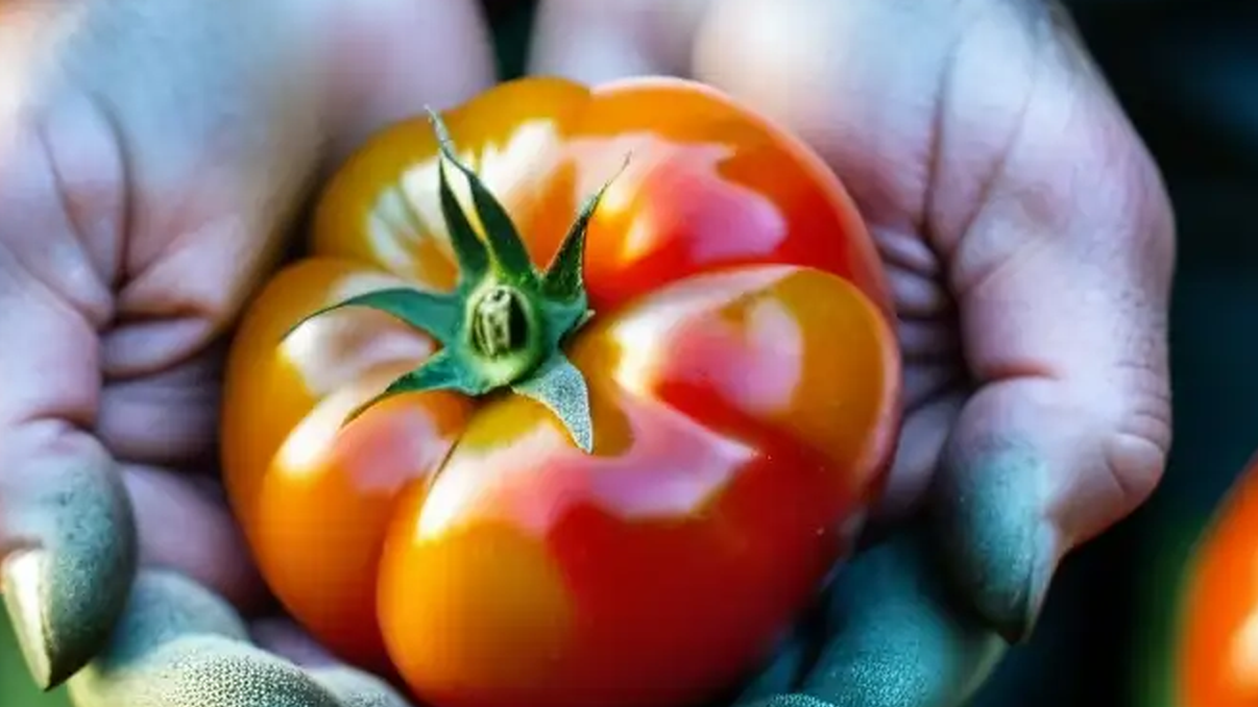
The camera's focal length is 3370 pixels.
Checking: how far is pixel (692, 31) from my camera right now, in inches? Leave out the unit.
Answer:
19.3
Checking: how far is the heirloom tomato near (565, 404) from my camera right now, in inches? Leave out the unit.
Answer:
16.3
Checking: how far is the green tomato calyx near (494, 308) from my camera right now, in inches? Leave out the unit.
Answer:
16.7
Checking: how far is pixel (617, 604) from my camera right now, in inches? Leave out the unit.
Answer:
16.2
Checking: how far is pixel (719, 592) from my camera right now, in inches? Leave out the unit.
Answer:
16.4
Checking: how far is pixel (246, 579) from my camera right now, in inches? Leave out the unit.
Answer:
18.3
